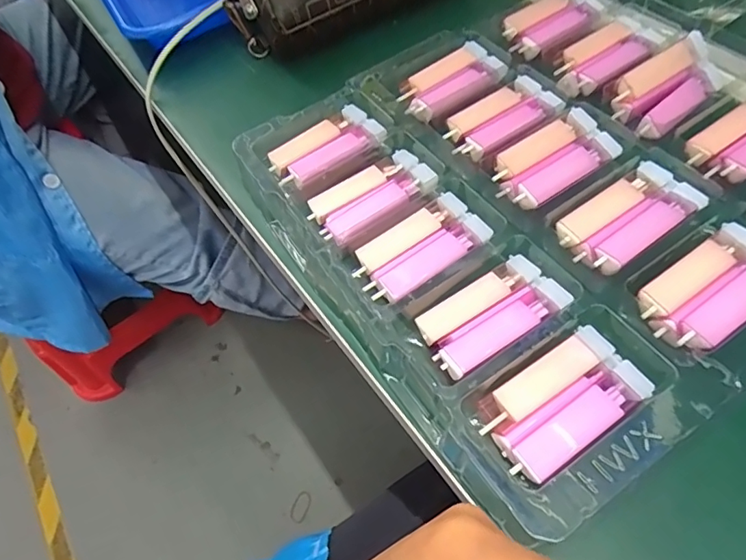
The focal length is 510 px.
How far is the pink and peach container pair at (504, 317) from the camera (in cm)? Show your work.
Edges: (432, 360), (552, 278)
Actual size ≈ 7.2 cm
Apparent size = √((552 - 432)² + (360 - 278)²) = 145 px
Depth = focal length × actual size / apparent size = 510 × 7.2 / 145 = 25.3 cm
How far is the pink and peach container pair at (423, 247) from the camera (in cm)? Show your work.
Edges: (361, 290), (476, 214)
Actual size ≈ 7.5 cm
Apparent size = √((476 - 361)² + (290 - 214)²) = 138 px
Depth = focal length × actual size / apparent size = 510 × 7.5 / 138 = 27.7 cm
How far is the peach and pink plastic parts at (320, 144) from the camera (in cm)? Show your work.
Edges: (279, 184), (379, 122)
Actual size ≈ 7.5 cm
Apparent size = √((379 - 279)² + (184 - 122)²) = 118 px
Depth = focal length × actual size / apparent size = 510 × 7.5 / 118 = 32.4 cm
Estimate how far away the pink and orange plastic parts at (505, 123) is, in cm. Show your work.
Edges: (452, 153), (552, 91)
Actual size ≈ 7.5 cm
Apparent size = √((552 - 452)² + (153 - 91)²) = 118 px
Depth = focal length × actual size / apparent size = 510 × 7.5 / 118 = 32.4 cm
